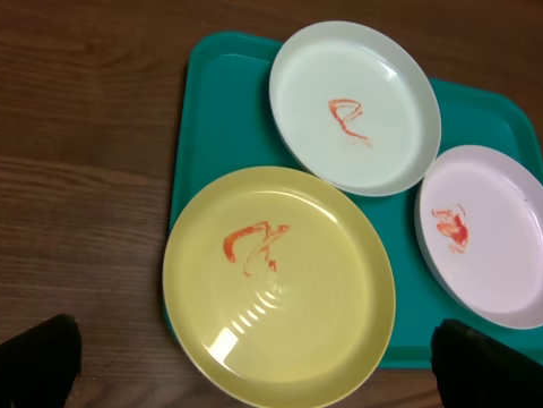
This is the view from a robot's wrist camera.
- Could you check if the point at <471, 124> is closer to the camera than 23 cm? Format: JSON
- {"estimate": false}
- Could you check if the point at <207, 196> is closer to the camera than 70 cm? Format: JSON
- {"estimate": true}
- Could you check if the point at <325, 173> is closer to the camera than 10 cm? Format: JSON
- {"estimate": false}
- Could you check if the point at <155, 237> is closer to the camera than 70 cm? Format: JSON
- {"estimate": true}
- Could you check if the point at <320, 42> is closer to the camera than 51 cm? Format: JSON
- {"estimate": true}
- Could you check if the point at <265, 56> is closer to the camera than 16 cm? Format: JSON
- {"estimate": false}
